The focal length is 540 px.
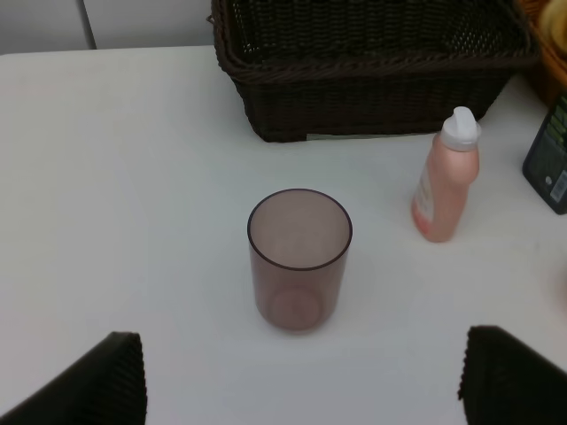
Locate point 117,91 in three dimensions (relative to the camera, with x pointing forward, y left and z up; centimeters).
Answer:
(59.9, 18.3, 13.1)

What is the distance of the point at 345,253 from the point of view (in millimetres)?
346

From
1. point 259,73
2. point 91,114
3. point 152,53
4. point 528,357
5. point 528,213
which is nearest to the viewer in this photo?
point 528,357

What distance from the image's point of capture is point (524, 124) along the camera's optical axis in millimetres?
579

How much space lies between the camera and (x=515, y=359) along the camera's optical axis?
0.327ft

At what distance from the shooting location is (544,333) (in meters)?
0.418

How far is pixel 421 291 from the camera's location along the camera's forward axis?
1.441 ft

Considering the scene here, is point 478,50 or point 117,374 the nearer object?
point 117,374

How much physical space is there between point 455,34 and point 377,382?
1.402ft

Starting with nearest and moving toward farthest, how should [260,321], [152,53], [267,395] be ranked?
[267,395] < [260,321] < [152,53]

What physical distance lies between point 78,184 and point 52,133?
8.2 centimetres

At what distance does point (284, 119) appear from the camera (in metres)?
0.520

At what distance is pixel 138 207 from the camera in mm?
490

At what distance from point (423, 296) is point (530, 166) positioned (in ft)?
0.596

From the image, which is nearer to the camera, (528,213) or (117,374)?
(117,374)

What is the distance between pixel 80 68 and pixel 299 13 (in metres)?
0.258

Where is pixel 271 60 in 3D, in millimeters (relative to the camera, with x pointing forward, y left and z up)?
(636, 14, 176)

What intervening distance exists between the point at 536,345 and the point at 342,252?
0.185 meters

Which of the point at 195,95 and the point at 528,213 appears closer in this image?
the point at 528,213

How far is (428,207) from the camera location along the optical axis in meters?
0.454

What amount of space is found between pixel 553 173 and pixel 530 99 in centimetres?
15.5

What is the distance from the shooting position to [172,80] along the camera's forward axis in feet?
2.016

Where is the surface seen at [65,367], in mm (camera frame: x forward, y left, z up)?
(390, 156, -113)
